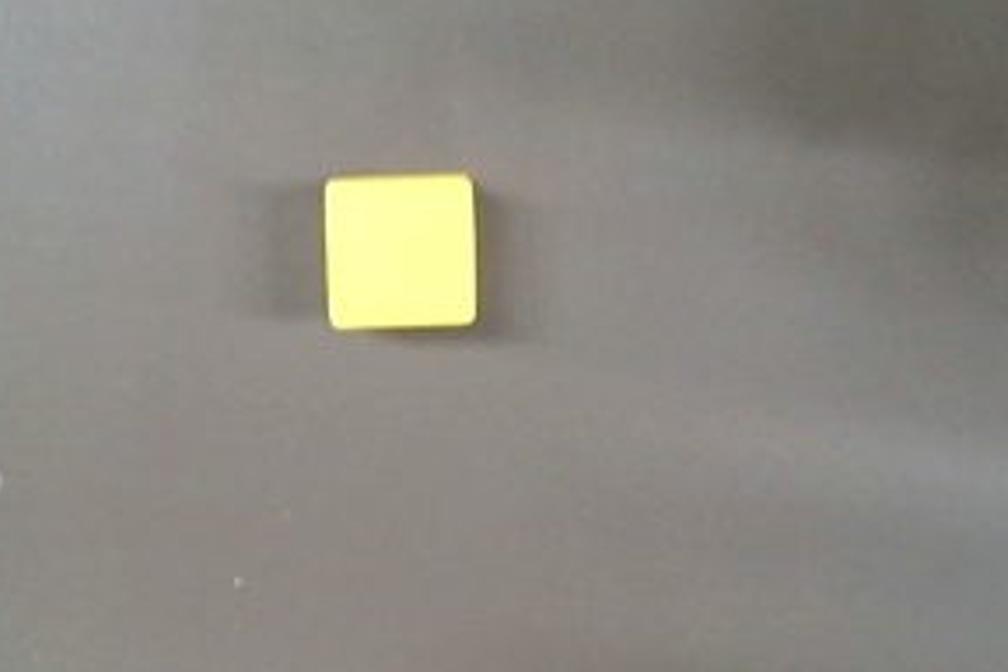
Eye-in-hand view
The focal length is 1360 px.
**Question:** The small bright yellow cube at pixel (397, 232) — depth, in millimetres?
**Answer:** 450

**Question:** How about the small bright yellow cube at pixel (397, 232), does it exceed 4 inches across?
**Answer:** No.

